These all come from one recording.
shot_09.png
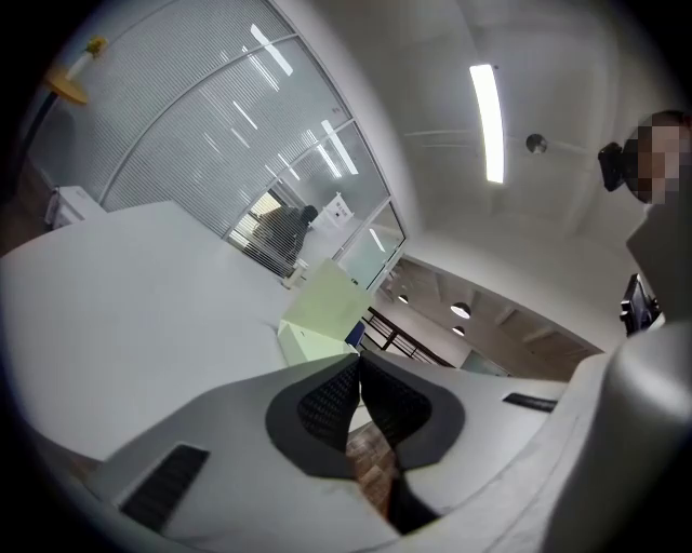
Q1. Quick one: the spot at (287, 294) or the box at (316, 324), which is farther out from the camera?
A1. The spot at (287, 294).

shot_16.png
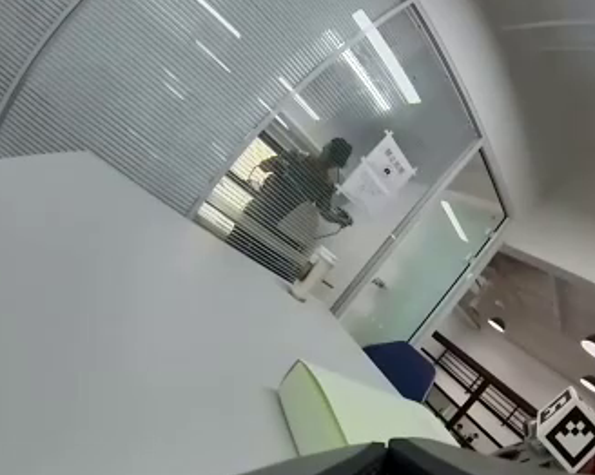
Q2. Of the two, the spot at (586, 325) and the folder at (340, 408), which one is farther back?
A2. The spot at (586, 325) is the more distant one.

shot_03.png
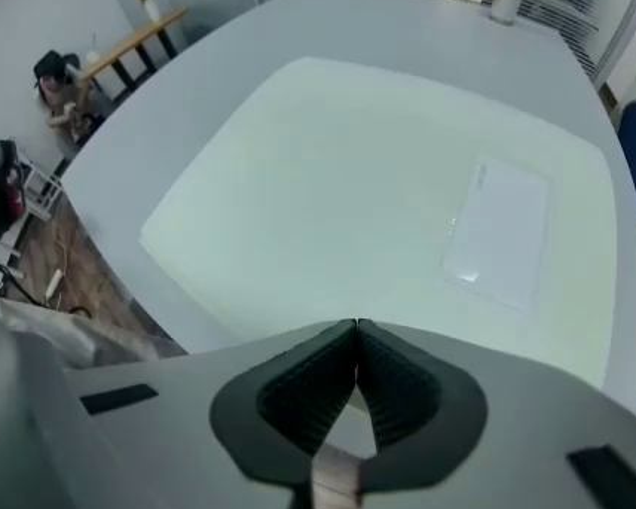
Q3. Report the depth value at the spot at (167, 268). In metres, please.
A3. Looks like 0.218 metres.

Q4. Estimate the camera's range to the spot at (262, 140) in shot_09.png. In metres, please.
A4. Maybe 0.966 metres.

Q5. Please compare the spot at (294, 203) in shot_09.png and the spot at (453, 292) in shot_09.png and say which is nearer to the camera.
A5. The spot at (294, 203) in shot_09.png is closer.

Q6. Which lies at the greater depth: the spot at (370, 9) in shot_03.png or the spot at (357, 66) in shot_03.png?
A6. The spot at (370, 9) in shot_03.png is further.

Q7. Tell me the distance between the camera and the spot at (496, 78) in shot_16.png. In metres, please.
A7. Approximately 1.654 metres.

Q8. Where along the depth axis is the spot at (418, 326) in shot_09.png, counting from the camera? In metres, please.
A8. Roughly 5.943 metres.

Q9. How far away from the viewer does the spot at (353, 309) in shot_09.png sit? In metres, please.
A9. Around 0.625 metres.

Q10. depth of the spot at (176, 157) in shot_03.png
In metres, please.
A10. 0.269 metres or so.

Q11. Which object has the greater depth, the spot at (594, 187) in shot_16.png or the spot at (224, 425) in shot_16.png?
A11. The spot at (594, 187) in shot_16.png.

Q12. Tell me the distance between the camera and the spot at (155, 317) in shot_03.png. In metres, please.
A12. Depth: 0.205 metres.

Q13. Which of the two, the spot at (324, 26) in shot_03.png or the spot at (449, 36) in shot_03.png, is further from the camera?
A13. That's the spot at (324, 26) in shot_03.png.

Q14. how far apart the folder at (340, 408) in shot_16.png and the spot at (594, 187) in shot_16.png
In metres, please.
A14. My estimate is 3.330 metres.

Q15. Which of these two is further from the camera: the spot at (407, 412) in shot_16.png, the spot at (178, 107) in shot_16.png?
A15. It's the spot at (178, 107) in shot_16.png.

